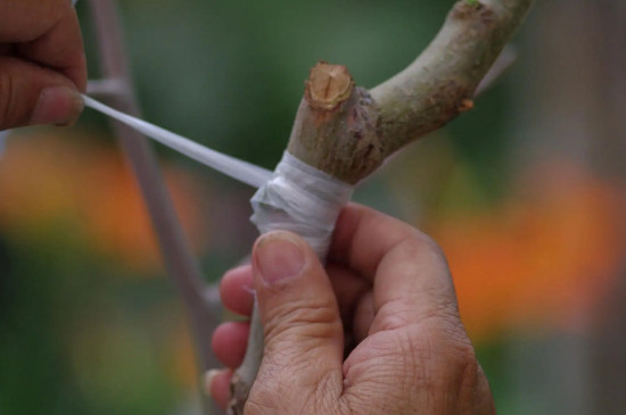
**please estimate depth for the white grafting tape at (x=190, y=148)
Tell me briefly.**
0.267 metres, roughly.

